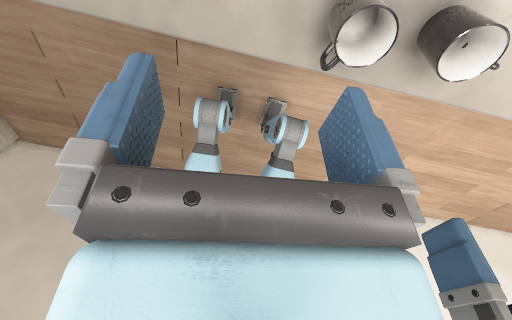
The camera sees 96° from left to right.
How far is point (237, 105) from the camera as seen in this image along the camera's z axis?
1.45m

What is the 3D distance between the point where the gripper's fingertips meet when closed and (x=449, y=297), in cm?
21.3

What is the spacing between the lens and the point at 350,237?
0.07 m

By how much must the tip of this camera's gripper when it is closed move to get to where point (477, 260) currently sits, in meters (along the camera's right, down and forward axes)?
(0.165, 0.107, 0.041)

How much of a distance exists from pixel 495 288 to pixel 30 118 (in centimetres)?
240.1

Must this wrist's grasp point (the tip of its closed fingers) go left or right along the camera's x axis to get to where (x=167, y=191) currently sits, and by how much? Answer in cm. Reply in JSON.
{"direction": "left", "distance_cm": 2.1}

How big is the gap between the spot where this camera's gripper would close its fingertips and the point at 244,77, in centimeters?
125.7

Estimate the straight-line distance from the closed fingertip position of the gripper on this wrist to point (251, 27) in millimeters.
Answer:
364

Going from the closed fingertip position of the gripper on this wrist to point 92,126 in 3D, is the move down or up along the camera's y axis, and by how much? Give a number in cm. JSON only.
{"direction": "down", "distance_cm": 2.2}

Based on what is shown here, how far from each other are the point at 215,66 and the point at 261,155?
760mm

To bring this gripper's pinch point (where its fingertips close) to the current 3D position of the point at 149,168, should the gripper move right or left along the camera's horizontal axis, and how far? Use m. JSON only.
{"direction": "left", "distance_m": 0.027}

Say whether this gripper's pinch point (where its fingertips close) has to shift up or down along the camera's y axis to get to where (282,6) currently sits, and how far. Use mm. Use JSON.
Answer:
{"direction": "up", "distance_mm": 231}

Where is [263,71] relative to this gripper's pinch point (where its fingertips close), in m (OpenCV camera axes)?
(0.044, -0.456, 1.142)

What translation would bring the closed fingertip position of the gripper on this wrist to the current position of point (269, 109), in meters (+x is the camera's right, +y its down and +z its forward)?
(0.086, -0.277, 1.285)

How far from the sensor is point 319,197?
0.07 m

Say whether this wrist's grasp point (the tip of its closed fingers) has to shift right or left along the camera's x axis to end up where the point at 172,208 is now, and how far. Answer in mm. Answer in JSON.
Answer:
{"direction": "left", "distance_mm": 19}

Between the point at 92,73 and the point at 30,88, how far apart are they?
1.637 feet

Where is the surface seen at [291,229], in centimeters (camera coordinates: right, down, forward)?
(1.0, 1.9, 6.3)

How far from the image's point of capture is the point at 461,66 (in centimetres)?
39.0

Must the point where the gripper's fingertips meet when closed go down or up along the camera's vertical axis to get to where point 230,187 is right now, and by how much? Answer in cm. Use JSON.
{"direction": "down", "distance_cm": 4.1}
